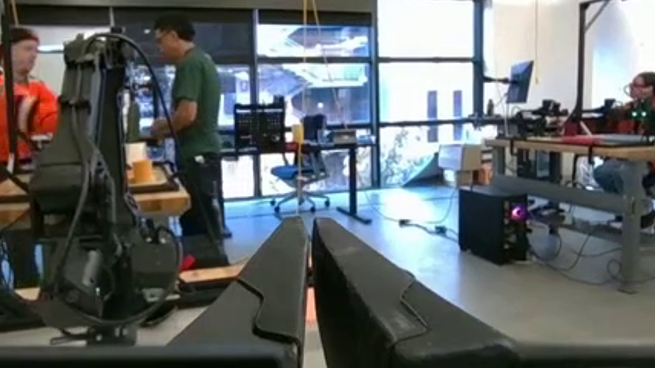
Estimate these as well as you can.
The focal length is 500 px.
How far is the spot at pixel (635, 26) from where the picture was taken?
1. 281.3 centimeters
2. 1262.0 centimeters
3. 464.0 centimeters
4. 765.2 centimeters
3.
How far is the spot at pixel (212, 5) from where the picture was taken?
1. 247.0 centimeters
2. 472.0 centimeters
2.
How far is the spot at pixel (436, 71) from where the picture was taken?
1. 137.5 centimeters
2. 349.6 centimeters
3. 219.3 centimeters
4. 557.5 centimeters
4.
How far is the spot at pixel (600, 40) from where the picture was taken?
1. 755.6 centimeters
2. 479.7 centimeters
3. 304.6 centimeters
2.
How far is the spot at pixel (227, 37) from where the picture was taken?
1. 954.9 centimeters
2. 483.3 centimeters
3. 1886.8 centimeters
2.
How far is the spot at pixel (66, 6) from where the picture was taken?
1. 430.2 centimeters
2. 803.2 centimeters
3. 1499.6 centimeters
1.
